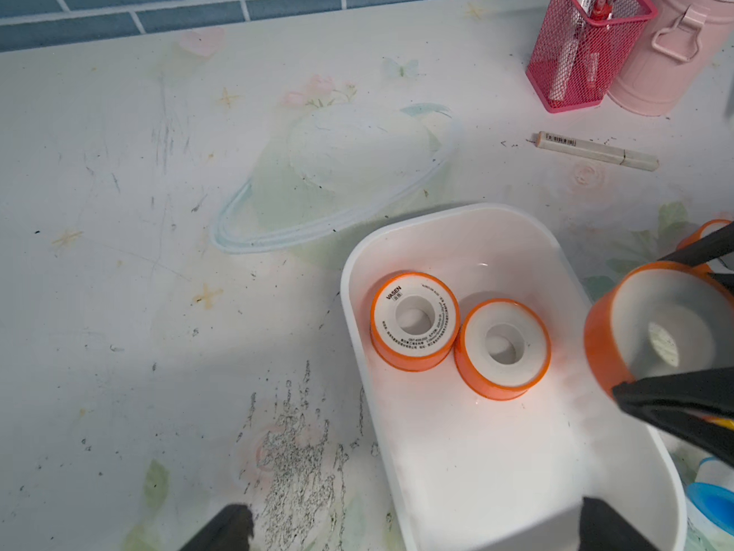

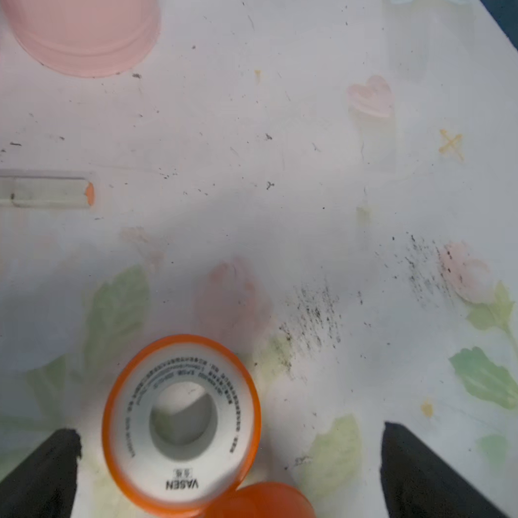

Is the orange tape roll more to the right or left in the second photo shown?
left
